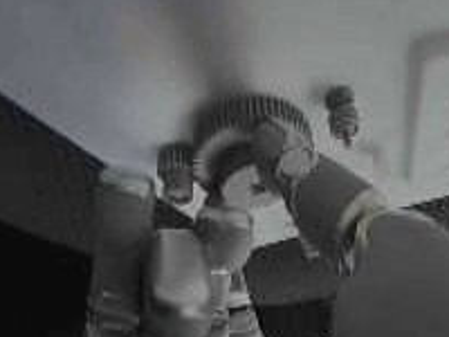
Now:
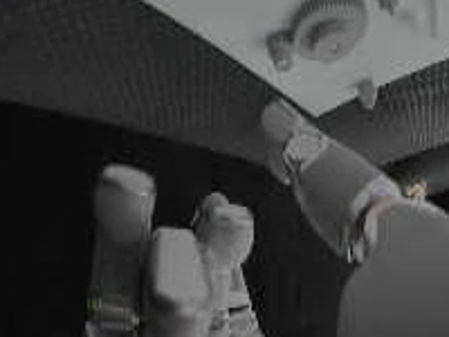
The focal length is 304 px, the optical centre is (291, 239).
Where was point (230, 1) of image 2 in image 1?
[92, 87]
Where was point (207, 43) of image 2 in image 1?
[78, 144]
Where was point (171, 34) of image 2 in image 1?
[25, 123]
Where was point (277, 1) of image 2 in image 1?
[167, 98]
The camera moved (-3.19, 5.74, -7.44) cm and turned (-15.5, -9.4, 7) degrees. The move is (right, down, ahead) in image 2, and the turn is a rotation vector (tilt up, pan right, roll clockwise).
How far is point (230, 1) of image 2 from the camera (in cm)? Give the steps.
Same point in image 1: (92, 87)
Lens distortion: too large to triangulate
Depth ≈ 17.4 cm
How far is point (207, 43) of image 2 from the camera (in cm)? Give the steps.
Same point in image 1: (78, 144)
Lens distortion: too large to triangulate
Depth ≈ 21.3 cm
